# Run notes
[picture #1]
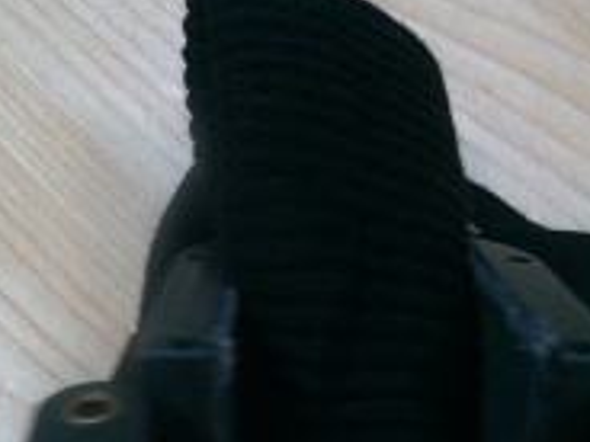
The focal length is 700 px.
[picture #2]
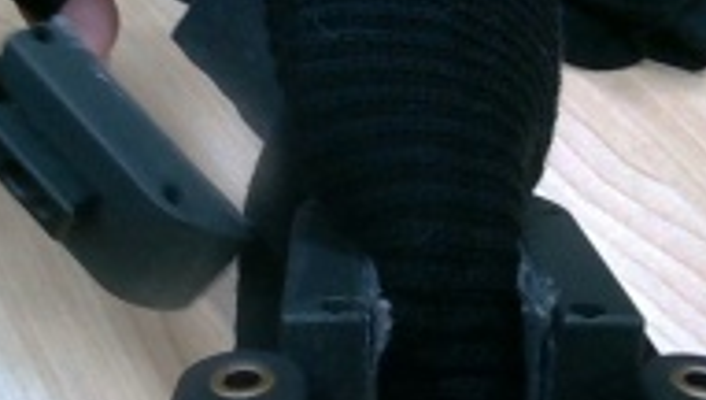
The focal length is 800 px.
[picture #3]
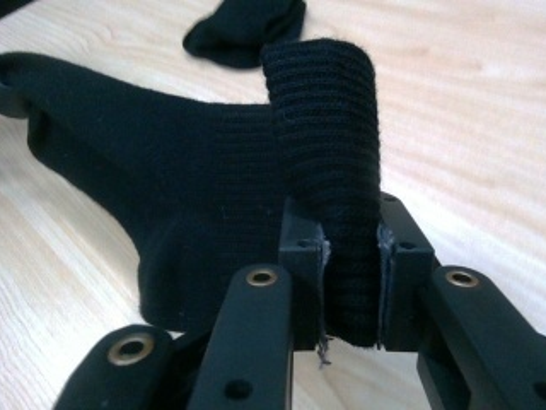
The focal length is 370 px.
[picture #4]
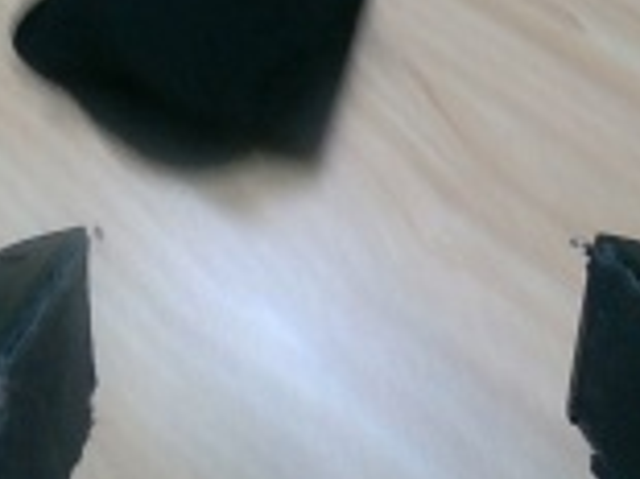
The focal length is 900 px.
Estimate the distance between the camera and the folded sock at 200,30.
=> ~25.8 centimeters
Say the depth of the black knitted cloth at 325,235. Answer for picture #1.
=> ~8.5 centimeters
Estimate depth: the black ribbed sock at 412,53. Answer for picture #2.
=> ~8.4 centimeters
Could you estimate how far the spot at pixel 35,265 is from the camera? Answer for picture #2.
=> ~20.4 centimeters
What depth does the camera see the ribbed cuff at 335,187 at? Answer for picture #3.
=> ~8.6 centimeters
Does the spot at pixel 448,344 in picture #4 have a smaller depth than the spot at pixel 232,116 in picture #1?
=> no
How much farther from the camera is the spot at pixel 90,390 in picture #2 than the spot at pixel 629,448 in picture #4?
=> 9.3 centimeters
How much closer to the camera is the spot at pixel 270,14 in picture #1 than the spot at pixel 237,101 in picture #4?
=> 15.4 centimeters
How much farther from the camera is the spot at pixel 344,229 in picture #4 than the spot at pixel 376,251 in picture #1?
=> 16.5 centimeters
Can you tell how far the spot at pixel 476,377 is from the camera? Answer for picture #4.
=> ~22.8 centimeters
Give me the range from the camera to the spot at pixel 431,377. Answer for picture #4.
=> ~22.7 centimeters
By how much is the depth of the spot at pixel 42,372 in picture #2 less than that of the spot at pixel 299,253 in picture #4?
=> 5.8 centimeters
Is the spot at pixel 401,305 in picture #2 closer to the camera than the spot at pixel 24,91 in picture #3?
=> yes
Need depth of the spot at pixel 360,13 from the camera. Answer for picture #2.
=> ~8.4 centimeters
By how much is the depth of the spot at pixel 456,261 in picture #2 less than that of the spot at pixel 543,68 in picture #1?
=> 6.4 centimeters
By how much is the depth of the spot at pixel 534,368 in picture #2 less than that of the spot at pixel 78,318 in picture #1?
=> 3.9 centimeters
